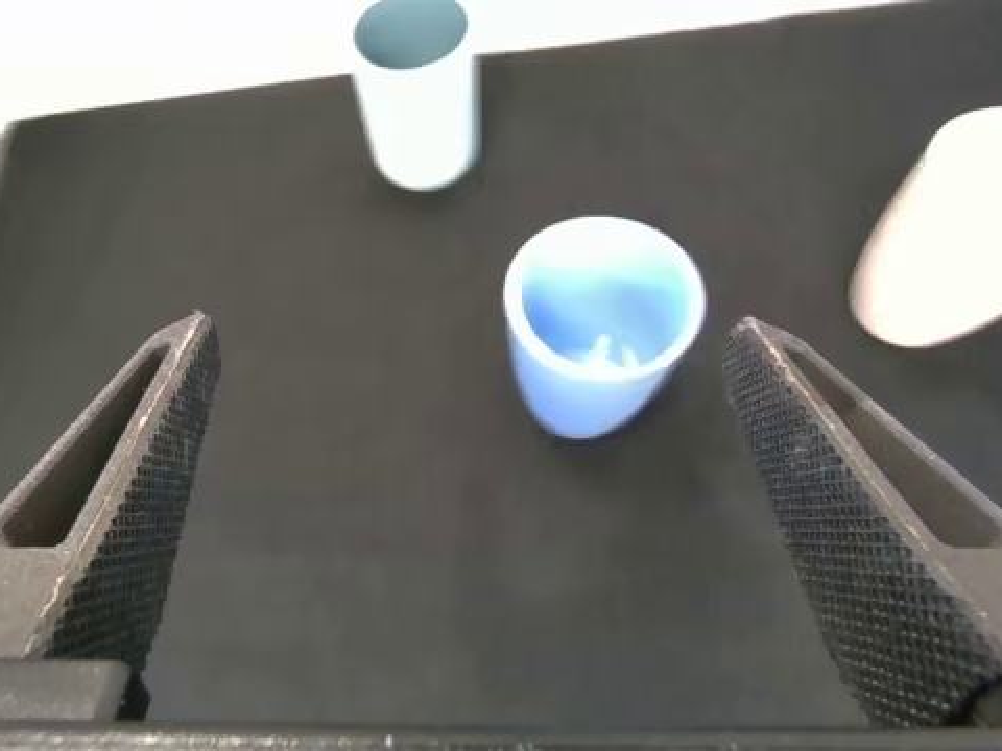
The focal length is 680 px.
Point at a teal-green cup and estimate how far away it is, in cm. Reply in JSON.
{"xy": [416, 92], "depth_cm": 36.4}
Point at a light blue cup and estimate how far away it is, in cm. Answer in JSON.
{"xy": [600, 324], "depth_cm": 34.4}
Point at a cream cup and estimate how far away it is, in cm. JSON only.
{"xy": [975, 226], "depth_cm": 27.9}
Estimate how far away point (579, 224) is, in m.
0.29
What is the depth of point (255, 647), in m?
0.34
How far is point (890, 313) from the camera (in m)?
0.34
